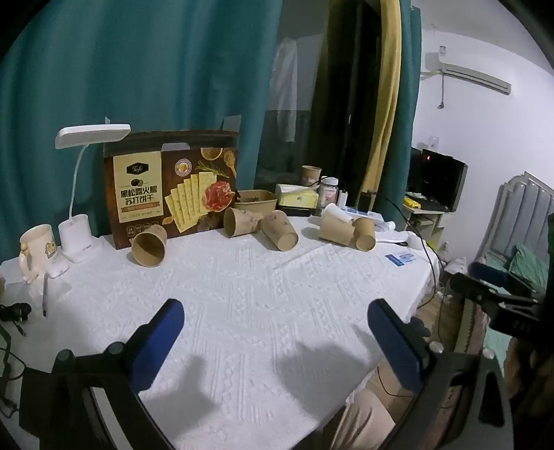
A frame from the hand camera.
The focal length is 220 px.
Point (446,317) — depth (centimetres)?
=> 125.9 cm
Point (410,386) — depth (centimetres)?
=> 5.3 cm
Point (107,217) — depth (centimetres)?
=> 47.5 cm
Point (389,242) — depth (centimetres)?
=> 61.1 cm
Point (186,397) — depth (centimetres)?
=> 17.3 cm
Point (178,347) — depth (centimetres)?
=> 23.8 cm
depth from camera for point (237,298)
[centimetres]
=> 34.9 cm
